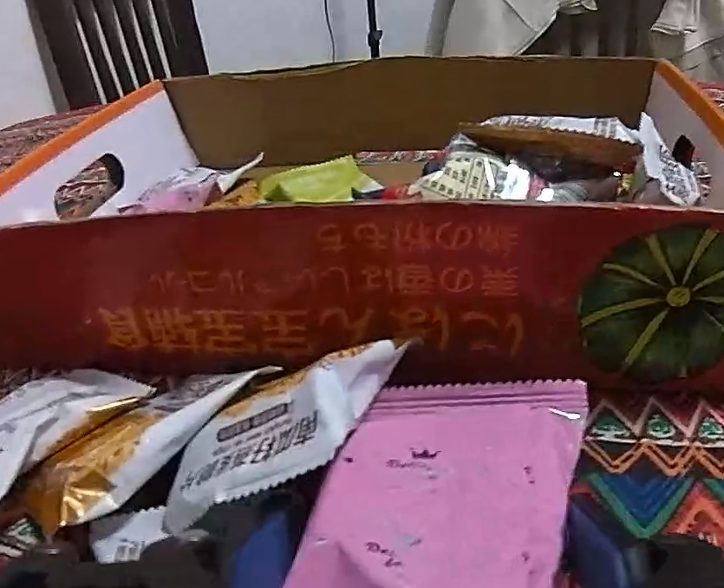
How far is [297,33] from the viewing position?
159.8 centimetres

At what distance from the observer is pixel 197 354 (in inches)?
9.09

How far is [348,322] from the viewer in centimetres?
20.8

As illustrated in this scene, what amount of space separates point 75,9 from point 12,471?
89.0 cm

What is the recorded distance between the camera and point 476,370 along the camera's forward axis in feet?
0.686

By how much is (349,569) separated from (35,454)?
12.5cm

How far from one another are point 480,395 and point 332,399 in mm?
37

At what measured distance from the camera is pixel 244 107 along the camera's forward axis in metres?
0.413

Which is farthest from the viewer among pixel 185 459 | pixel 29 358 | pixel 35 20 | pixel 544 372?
pixel 35 20

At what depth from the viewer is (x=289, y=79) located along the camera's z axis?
397 mm

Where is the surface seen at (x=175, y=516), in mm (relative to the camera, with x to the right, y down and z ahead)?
(-47, 54, 149)

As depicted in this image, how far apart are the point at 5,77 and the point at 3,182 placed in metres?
0.640

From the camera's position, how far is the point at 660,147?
213 millimetres

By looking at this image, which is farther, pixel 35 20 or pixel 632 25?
pixel 632 25

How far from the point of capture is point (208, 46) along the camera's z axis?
1261 millimetres

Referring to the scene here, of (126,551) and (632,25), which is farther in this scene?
(632,25)

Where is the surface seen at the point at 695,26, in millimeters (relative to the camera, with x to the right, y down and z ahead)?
(559, -480, 942)

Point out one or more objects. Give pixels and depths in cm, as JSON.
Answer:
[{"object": "pink snack packet", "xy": [440, 511], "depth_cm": 12.5}, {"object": "dark wooden chair", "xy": [120, 25], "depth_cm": 95.1}, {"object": "orange cardboard box", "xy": [345, 303], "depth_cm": 20.3}]
